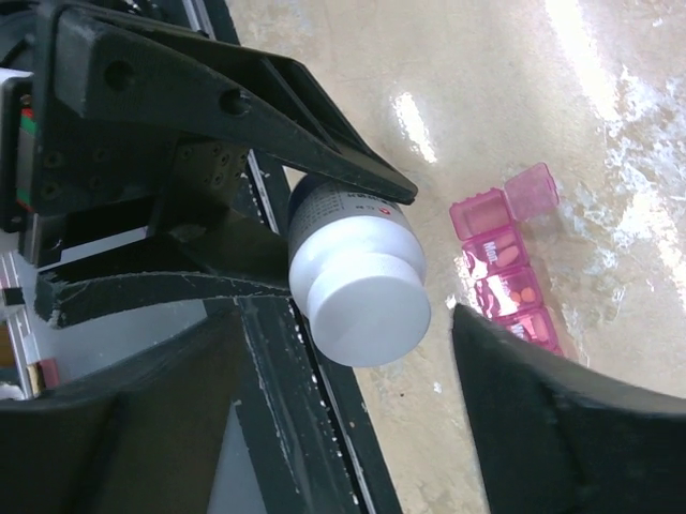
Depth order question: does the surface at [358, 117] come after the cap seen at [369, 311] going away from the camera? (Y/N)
Y
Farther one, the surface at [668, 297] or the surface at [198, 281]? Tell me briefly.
Looks like the surface at [668, 297].
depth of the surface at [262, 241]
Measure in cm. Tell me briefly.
19.9 centimeters or so.
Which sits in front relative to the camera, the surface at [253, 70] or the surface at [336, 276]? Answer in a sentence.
The surface at [336, 276] sits closer.
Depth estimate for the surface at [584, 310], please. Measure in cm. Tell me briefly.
Approximately 28.0 centimeters.
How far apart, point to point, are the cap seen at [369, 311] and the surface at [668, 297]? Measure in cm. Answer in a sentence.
It's about 22.8 centimeters.
